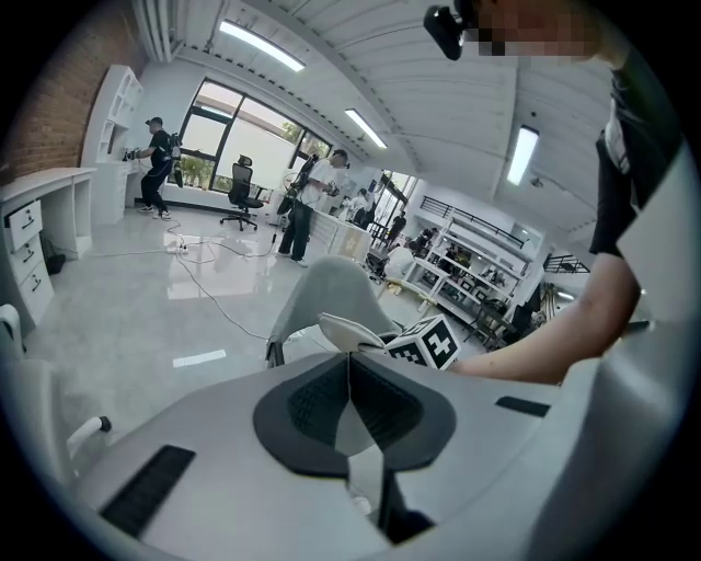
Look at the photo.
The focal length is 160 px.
**Question:** Find the depth of the cushion at pixel 348,332. Give it in feet. Return JSON.
**Answer:** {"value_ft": 1.2}

**Question:** Point 244,341 or the chair at pixel 324,293, which one's closer? Return JSON.
**Answer:** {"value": "chair at pixel 324,293"}

**Question:** point 369,260 further from lens than point 398,141
Return JSON.
**Answer:** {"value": true}

**Question:** Point 283,270 vs point 295,147: is the first one nearer the camera? Return JSON.
**Answer:** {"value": true}

